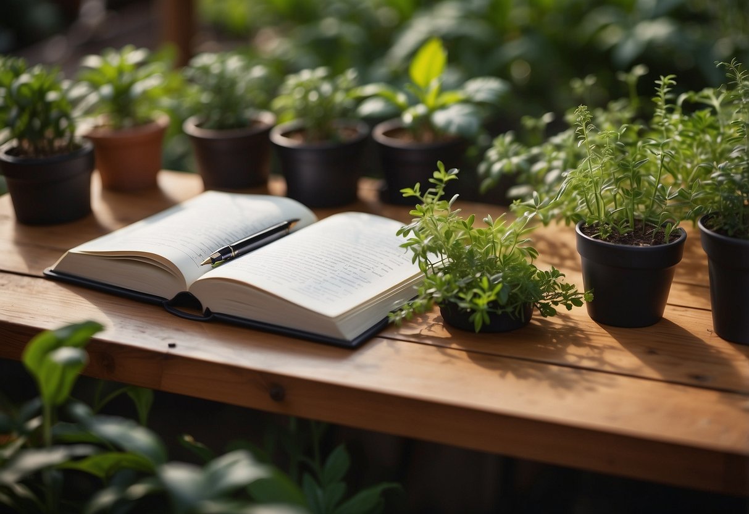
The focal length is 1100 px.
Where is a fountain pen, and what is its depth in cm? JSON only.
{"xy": [250, 243], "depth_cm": 121.7}
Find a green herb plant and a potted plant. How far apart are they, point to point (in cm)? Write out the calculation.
Green herb plant: at (477, 261), depth: about 108.5 cm
Potted plant: at (624, 213), depth: about 111.1 cm
Difference across the image: about 15.9 cm
Depth difference = 111.1 - 108.5 = 2.6 cm
Straight-line distance = sqrt(difference across the image^2 + depth difference^2) = sqrt(15.9^2 + 2.6^2) = 16.1 cm
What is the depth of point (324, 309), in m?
1.07
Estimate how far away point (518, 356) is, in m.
1.06
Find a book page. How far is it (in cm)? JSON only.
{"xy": [196, 231], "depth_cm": 122.0}
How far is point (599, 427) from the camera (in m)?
0.94
